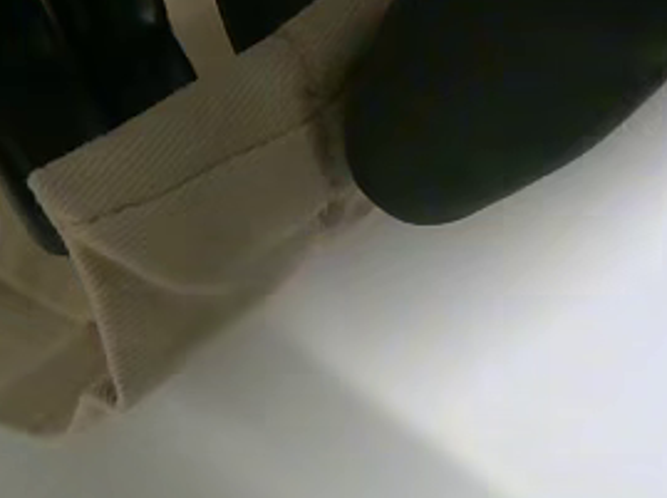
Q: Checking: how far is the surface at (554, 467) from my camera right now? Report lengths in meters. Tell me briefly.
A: Roughly 0.326 meters from the viewpoint.
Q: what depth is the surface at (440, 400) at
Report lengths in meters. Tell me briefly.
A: Looks like 0.333 meters.
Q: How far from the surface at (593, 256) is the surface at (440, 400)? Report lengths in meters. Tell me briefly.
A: About 0.079 meters, straight-line.
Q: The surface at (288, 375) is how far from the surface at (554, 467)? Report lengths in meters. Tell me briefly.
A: Roughly 0.090 meters in a straight line.
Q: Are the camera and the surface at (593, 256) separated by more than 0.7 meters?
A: no
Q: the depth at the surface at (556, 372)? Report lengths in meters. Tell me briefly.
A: Its depth is about 0.340 meters.
